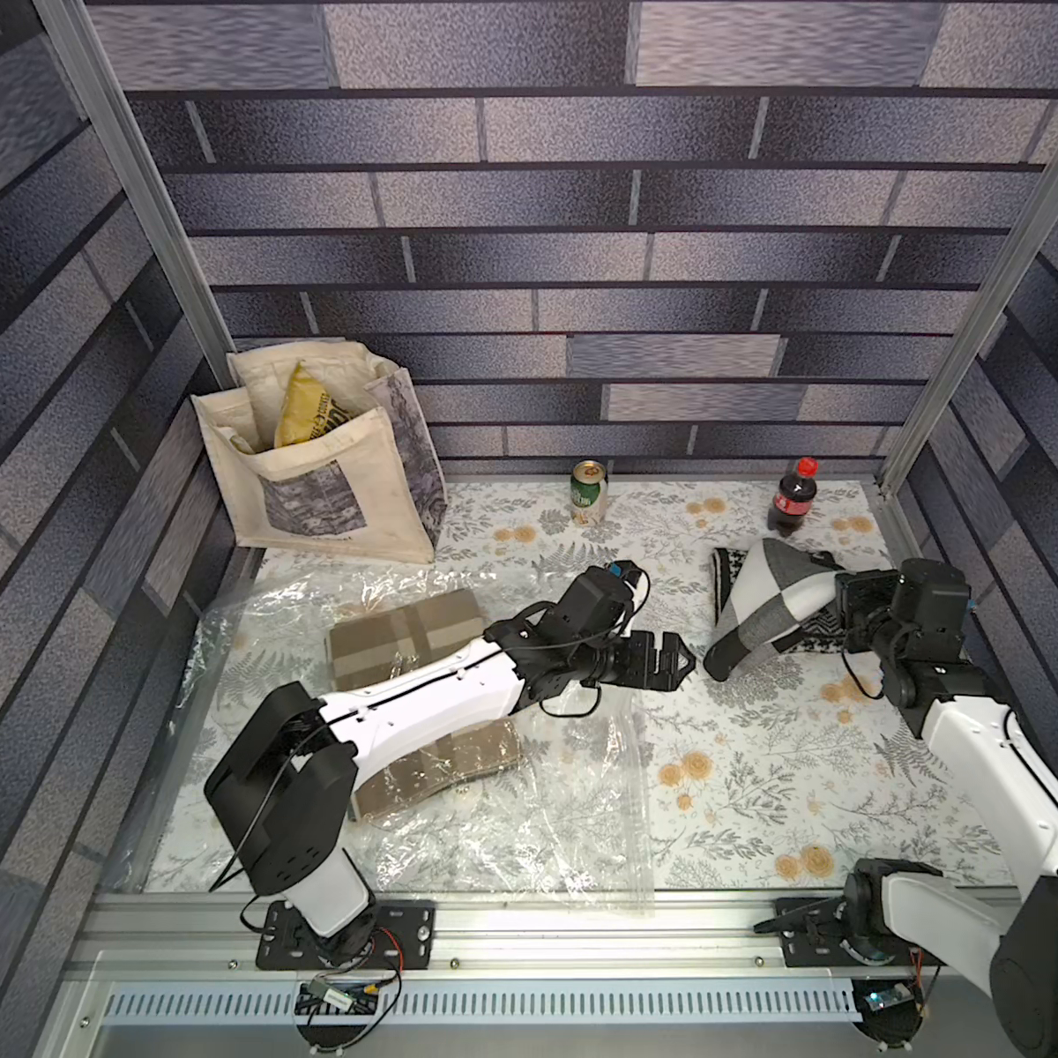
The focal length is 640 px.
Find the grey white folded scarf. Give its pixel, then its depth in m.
(781, 590), 0.894 m
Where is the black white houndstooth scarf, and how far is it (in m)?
(819, 638), 0.985 m
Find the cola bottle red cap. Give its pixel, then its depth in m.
(792, 506), 1.077 m
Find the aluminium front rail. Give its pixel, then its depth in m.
(592, 939), 0.777 m
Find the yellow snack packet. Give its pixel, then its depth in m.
(309, 413), 0.996 m
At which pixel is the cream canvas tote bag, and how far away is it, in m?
(374, 488), 1.011 m
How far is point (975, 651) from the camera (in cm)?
103.4
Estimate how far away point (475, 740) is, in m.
0.861
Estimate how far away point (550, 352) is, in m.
1.071
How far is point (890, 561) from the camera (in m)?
1.123
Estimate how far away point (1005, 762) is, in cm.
50.8
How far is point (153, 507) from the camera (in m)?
0.890
